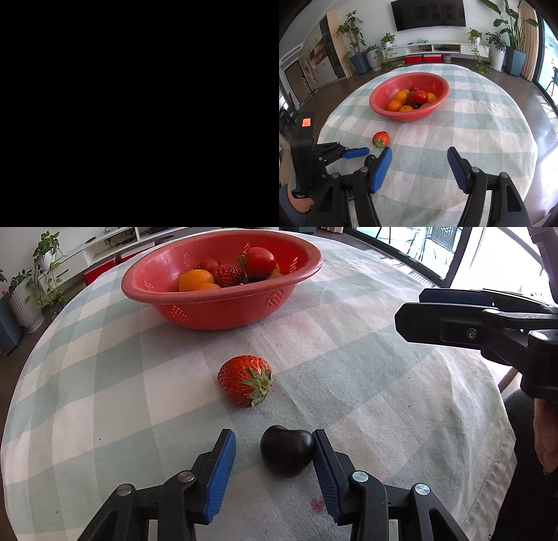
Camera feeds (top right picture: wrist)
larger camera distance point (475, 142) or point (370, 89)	Point (370, 89)
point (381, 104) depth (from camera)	0.265 metres
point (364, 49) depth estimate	1.889 metres
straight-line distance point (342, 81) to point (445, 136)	3.250 metres
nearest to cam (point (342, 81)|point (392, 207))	Point (392, 207)
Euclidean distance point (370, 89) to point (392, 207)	0.421 metres
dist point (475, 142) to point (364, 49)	2.827 metres
